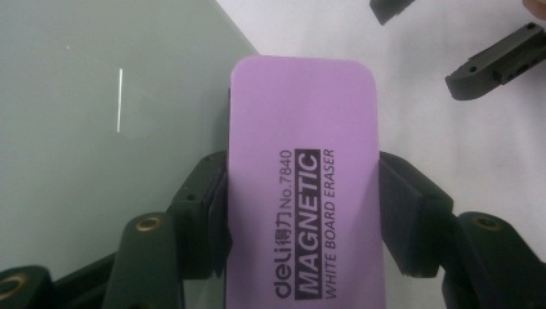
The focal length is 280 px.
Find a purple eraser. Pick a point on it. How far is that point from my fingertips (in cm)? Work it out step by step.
Where the fingertips would meet: at (296, 173), depth ≈ 11.4 cm
Purple eraser: at (305, 258), depth ≈ 7.7 cm
Forward = object depth − fingertip depth = 7.7 − 11.4 = -3.7 cm
Right of the fingertips ≈ -0.1 cm
Down from the fingertips ≈ 2.1 cm
Distance = √(forward² + right² + down²) = √((-3.7)² + (-0.1)² + 2.1²) = 4.3 cm
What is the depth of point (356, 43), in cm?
26.8
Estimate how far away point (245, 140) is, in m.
0.080
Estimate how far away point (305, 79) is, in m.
0.084
